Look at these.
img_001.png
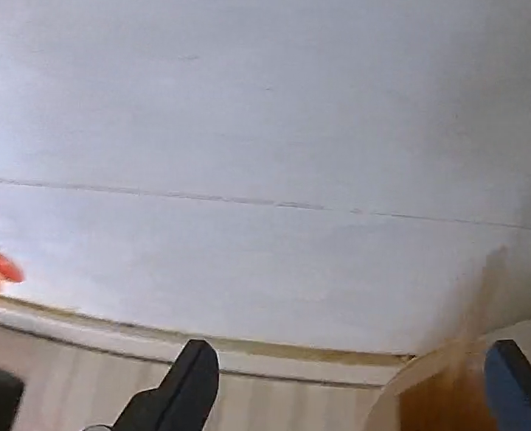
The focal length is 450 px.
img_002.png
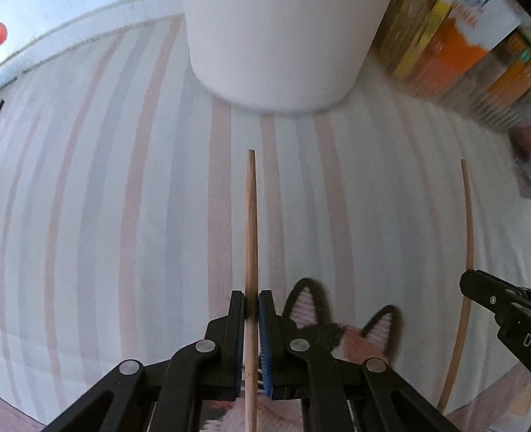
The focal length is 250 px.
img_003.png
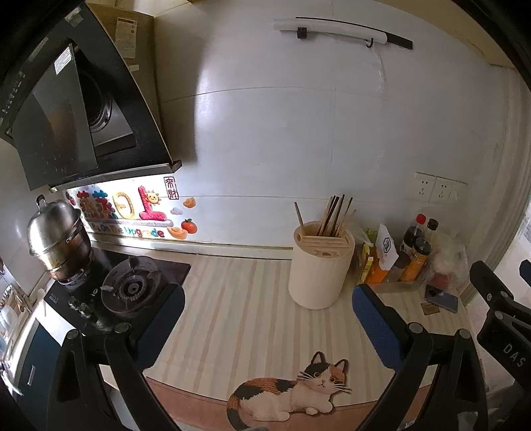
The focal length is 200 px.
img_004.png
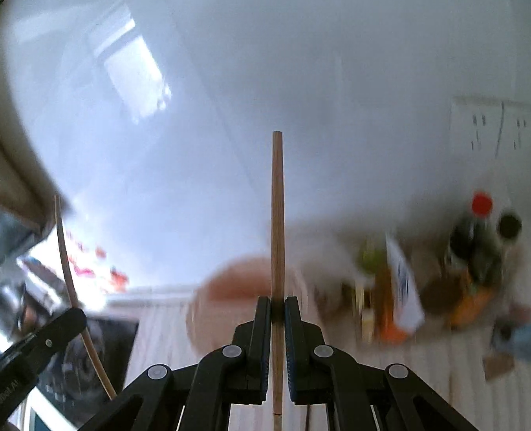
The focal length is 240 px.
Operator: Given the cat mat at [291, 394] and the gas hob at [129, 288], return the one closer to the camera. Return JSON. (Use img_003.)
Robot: {"answer": "cat mat"}
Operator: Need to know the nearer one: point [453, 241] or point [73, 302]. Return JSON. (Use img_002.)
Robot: {"answer": "point [73, 302]"}
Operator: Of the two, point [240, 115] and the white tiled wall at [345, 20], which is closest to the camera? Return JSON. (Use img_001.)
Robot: {"answer": "white tiled wall at [345, 20]"}
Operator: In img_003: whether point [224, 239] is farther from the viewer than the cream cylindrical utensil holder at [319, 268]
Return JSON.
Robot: {"answer": true}
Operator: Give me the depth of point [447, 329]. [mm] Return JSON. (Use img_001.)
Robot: {"answer_mm": 324}
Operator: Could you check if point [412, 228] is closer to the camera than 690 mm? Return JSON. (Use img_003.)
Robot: {"answer": true}
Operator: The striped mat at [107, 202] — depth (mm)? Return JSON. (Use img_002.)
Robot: {"answer_mm": 172}
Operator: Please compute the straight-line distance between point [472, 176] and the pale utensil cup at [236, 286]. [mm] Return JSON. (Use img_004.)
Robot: {"answer_mm": 387}
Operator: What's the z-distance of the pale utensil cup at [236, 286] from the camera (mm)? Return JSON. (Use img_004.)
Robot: {"answer_mm": 302}
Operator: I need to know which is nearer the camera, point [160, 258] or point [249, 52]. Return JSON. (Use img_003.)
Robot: {"answer": "point [249, 52]"}
